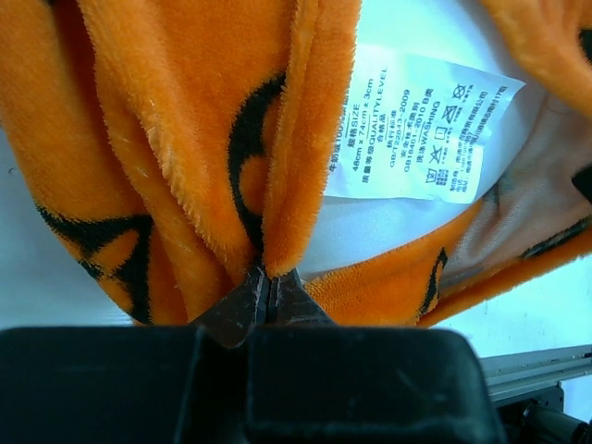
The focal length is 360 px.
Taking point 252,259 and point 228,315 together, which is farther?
point 252,259

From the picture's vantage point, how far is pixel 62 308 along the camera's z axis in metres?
0.197

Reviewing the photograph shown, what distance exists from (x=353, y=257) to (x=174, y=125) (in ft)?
0.351

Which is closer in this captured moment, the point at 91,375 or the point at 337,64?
the point at 91,375

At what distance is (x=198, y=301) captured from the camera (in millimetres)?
141

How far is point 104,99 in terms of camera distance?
122 millimetres

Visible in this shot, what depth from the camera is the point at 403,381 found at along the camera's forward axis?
31 mm

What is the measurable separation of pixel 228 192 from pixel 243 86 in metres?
0.039

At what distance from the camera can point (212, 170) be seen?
0.130m

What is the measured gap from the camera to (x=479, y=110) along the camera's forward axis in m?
0.185

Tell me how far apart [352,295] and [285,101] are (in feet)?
0.335

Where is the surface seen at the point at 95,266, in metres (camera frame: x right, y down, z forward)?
(-0.078, 0.019, 0.141)

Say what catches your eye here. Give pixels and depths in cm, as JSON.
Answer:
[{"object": "white care label", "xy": [421, 125], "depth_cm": 18.1}, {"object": "pillowcase", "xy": [213, 139], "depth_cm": 13.1}]

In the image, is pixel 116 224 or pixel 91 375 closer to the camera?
pixel 91 375

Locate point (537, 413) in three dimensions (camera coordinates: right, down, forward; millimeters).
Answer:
(304, 244, 449)

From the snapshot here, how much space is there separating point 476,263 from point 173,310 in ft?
0.553

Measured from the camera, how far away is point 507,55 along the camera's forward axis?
0.184 metres

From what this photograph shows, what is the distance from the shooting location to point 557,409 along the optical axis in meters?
0.485
